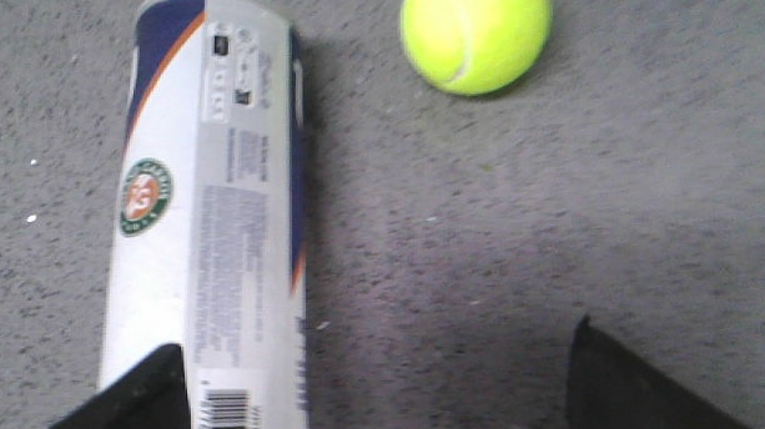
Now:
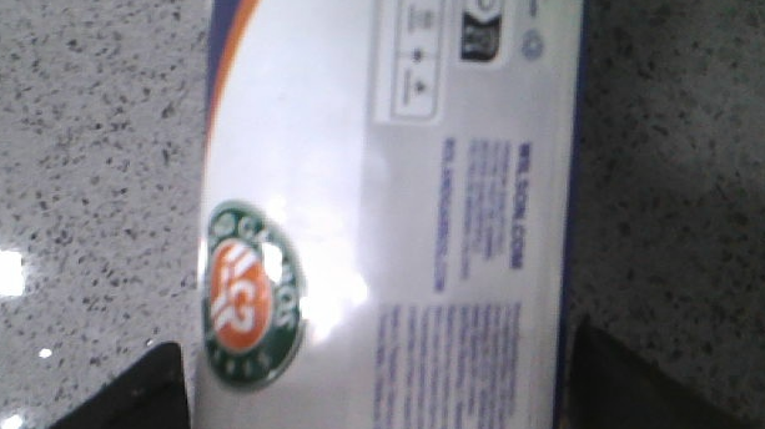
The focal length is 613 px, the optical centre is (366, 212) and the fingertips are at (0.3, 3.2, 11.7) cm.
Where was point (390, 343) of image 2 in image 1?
[208, 200]
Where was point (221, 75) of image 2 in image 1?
[138, 110]
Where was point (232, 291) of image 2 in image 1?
[138, 194]
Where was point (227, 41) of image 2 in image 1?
[141, 97]
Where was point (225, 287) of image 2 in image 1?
[134, 195]
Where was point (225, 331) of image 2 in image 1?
[133, 210]
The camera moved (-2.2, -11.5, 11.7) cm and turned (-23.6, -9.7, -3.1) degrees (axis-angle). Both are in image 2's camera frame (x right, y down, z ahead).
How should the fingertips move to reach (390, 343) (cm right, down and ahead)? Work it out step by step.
Same point in image 1: (208, 200)
Lens distortion: small
Without the rotation = (208, 200) rotated by (23.6, 9.7, 3.1) degrees = (314, -73)
Disparity in y = -73 - 343 = -416 px
Pixels from centre = -73 - 212 = -285 px
Depth = (focal length * move down - pixels from centre * move ahead) / disparity = (613 * (-11.5) - (-285) * 11.7) / (-416) = (-7049.5 - (-3334.5)) / (-416) = -3715 / (-416) = 8.9 cm
Right of the camera = (x - centre x) * depth / focal length = (390 - 366) * 8.9 / 613 = 0.3 cm
Down from the camera = (y - centre y) * depth / focal length = (343 - 212) * 8.9 / 613 = 1.9 cm
Offset = (right, down, depth) - fingertips = (0.3, 1.9, 8.9) - (0.3, 3.2, 11.7) = (0.0, -1.3, -2.8) cm
If I closed now, would that point be between the fingertips? no
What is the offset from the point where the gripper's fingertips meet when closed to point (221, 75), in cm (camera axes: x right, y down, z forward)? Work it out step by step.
Same point in image 1: (138, 110)
Lens distortion: small
Without the rotation = (138, 110) rotated by (23.6, 9.7, 3.1) degrees = (236, -185)
Disparity in y = -185 - 75 = -260 px
Pixels from centre = -185 - 212 = -397 px
Depth = (focal length * move down - pixels from centre * move ahead) / disparity = (613 * (-11.5) - (-397) * 11.7) / (-260) = (-7049.5 - (-4644.9)) / (-260) = -2404.6 / (-260) = 9.2 cm
Right of the camera = (x - centre x) * depth / focal length = (221 - 366) * 9.2 / 613 = -2.2 cm
Down from the camera = (y - centre y) * depth / focal length = (75 - 212) * 9.2 / 613 = -2.1 cm
Offset = (right, down, depth) - fingertips = (-2.2, -2.1, 9.2) - (0.3, 3.2, 11.7) = (-2.5, -5.3, -2.5) cm
If I closed now, would that point be between the fingertips? no
